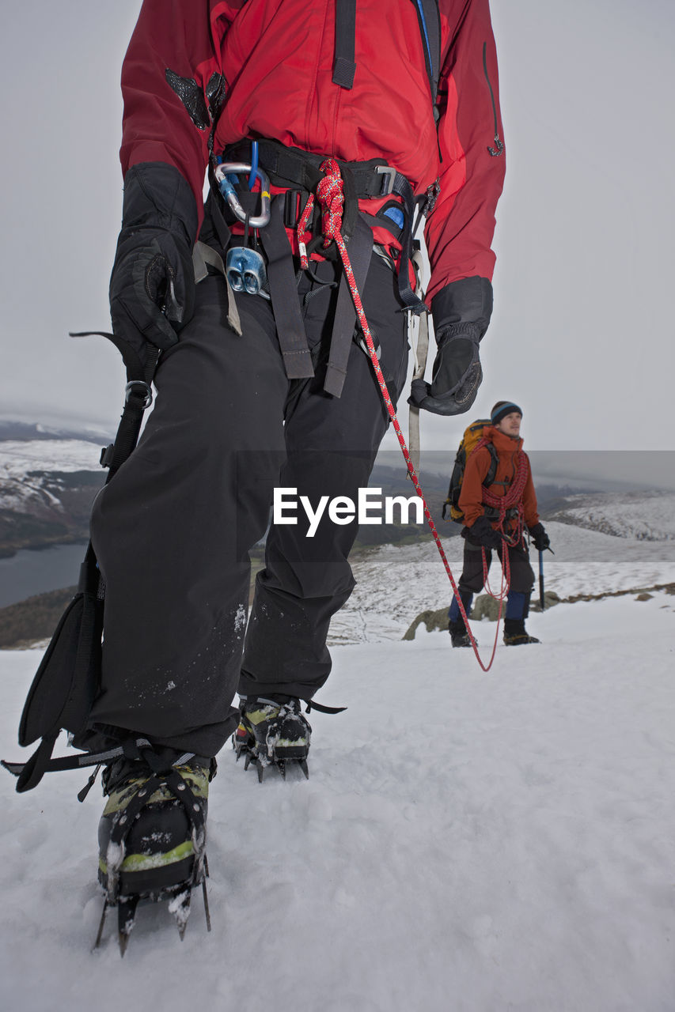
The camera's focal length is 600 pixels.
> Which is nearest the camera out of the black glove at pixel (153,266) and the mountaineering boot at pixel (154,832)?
The mountaineering boot
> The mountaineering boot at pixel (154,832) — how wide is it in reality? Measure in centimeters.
9.9 centimeters
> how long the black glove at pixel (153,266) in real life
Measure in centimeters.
26.1 centimeters
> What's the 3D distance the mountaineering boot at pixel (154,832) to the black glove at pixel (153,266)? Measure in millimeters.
598 millimeters
